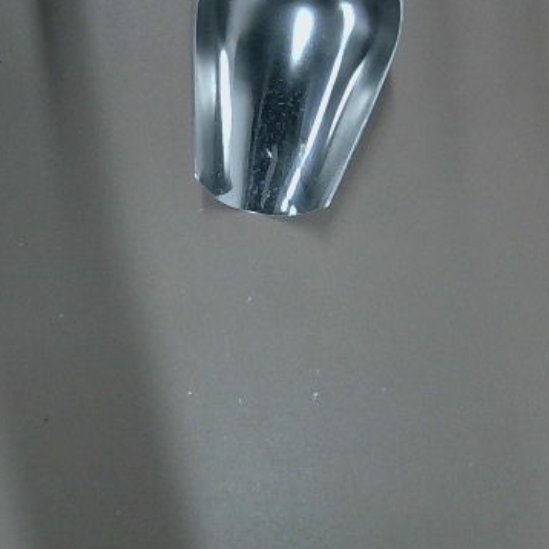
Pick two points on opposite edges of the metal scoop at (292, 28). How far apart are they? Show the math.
Real span ≈ 9.6 cm
Edges: (195, 23), (399, 34)
Apparent span = √((399 − 195)² + (34 − 23)²) = 204 px
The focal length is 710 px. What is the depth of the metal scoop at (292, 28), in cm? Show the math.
Distance = focal length × real span ÷ apparent span = 710 × 9.6 ÷ 204 = 33.4 cm
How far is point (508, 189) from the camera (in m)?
0.37
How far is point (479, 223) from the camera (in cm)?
37.4
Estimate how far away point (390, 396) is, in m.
0.38
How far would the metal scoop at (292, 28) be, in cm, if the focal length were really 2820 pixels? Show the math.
Distance = focal length × real span ÷ apparent span = 2820 × 9.6 ÷ 204 = 132.7 cm
